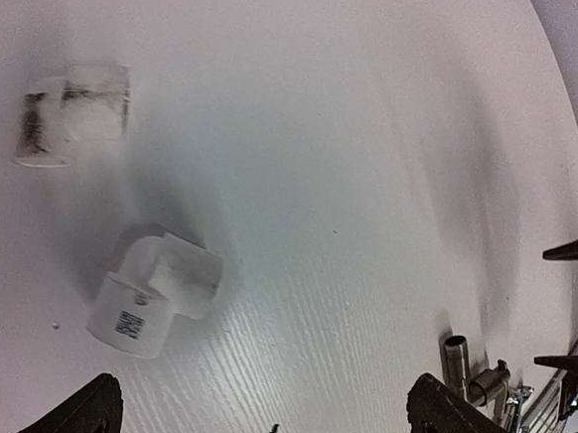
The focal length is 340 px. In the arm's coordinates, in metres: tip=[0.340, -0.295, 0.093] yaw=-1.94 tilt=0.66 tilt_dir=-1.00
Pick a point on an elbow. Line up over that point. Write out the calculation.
Elbow: pixel (154, 299)
Going straight down, the gripper lands at: (200, 329)
Gap right in the picture: about -0.026 m
Gap up in the picture: about 0.021 m
Picture right, in the arm's axes = (cos(yaw), sin(yaw)) = (cos(-1.94), sin(-1.94)) = (-0.361, -0.933)
Picture up, in the arm's axes = (-sin(yaw), cos(yaw)) = (0.933, -0.361)
Move = gap right * picture right + gap up * picture up = -0.026 * (-0.361, -0.933) + 0.021 * (0.933, -0.361) = (0.029, 0.017) m
Target = tip + move = (0.340, -0.295) + (0.029, 0.017) = (0.369, -0.278) m
Distance to move = sqrt(0.029^2 + 0.017^2) = 0.034 m
Already lined up (within 0.02 m)? 0.034 >= 0.02, so no
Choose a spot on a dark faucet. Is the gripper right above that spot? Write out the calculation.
Dark faucet: pixel (453, 361)
Going straight down, the gripper lands at: (200, 329)
Gap right in the picture: about 0.198 m
Gap up in the picture: about -0.052 m
Picture right, in the arm's axes = (cos(yaw), sin(yaw)) = (cos(-1.94), sin(-1.94)) = (-0.361, -0.933)
Picture up, in the arm's axes = (-sin(yaw), cos(yaw)) = (0.933, -0.361)
Move = gap right * picture right + gap up * picture up = 0.198 * (-0.361, -0.933) + (-0.052) * (0.933, -0.361) = (-0.120, -0.166) m
Target = tip + move = (0.340, -0.295) + (-0.120, -0.166) = (0.220, -0.461) m
Distance to move = sqrt((-0.120)^2 + (-0.166)^2) = 0.205 m
Lined up (within 0.02 m)? 0.205 >= 0.02, so no
